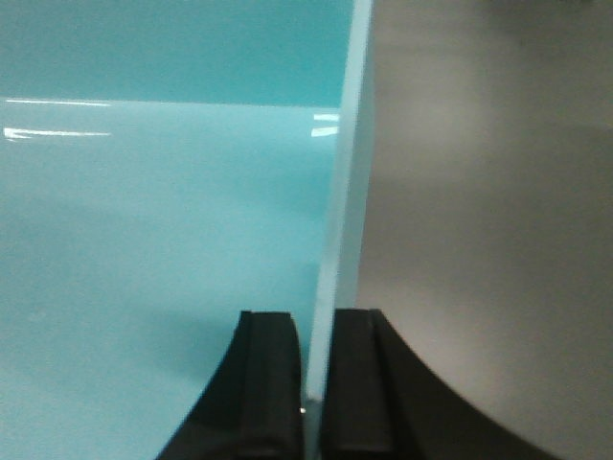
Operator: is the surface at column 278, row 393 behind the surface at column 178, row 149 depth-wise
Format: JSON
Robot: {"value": false}
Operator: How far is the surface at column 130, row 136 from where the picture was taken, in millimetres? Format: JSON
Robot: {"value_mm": 228}
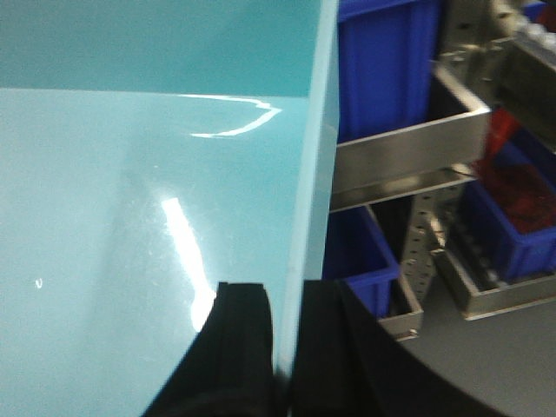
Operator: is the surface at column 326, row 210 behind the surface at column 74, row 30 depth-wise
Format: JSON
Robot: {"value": false}
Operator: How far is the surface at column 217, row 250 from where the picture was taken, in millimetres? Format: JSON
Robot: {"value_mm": 212}
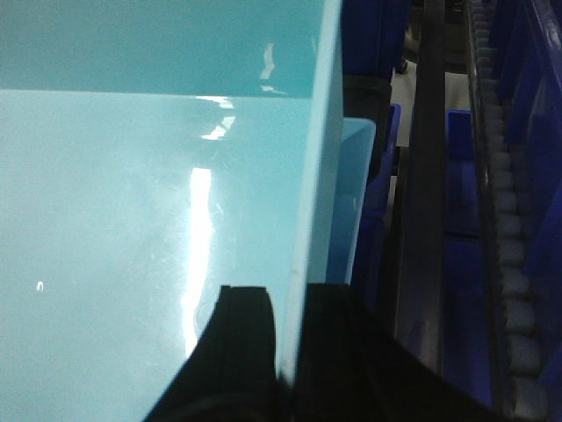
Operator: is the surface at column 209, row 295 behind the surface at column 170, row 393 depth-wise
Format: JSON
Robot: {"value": true}
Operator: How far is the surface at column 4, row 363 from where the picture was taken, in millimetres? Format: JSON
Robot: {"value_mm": 205}
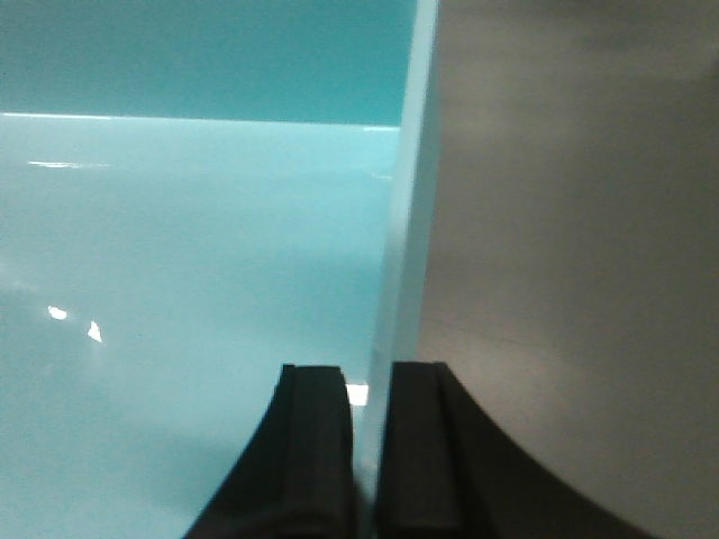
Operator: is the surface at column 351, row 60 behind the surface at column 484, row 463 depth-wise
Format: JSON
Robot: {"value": true}
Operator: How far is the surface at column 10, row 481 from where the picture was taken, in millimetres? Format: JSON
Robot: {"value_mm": 198}
